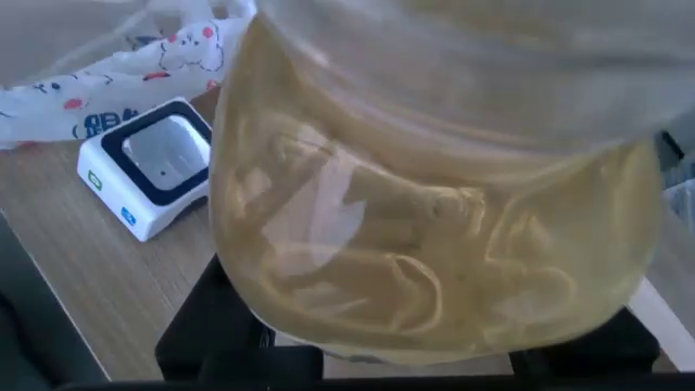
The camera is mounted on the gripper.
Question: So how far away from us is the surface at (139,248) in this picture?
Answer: 30.0cm.

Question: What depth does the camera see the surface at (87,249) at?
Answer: 28.1cm.

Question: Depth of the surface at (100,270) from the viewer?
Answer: 27.7cm.

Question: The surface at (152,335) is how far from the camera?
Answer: 27.7cm.

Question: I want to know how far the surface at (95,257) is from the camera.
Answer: 28.0cm.

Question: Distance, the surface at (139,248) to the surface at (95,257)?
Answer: 3.2cm.

